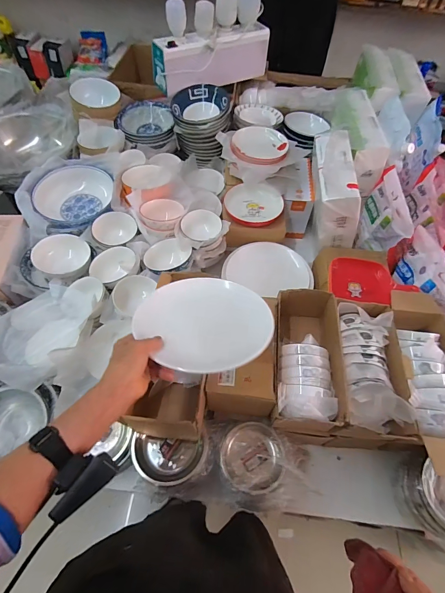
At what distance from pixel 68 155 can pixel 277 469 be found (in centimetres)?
110.7

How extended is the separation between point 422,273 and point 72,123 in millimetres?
1212

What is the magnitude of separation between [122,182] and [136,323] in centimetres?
61.3

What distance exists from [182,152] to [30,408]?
0.955 meters

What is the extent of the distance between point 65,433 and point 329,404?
0.466 m

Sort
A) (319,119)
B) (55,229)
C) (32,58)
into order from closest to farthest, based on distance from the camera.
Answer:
(55,229), (319,119), (32,58)

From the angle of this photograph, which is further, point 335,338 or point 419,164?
point 419,164

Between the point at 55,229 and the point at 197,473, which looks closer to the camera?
the point at 197,473

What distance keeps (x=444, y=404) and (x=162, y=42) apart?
1255 mm

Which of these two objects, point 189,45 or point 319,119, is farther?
point 319,119

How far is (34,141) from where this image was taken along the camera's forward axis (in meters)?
1.210

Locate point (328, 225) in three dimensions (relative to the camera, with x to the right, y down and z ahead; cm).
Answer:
(28.8, -19.1, 86.3)

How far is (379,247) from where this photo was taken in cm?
98.2

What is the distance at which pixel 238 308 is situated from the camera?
1.807 feet

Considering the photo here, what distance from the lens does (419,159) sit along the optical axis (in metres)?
1.070

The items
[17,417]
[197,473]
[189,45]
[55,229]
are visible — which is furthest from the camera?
[189,45]

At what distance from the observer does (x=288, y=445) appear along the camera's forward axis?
666 millimetres

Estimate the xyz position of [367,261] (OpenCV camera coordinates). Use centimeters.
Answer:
(39.6, -9.6, 87.2)

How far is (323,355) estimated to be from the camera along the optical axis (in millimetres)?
676

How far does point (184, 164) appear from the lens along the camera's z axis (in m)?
1.116

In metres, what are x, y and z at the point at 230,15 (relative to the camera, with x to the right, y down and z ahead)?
(0.026, -0.939, 1.062)

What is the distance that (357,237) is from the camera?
105.3 centimetres

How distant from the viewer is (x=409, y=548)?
1.077 m
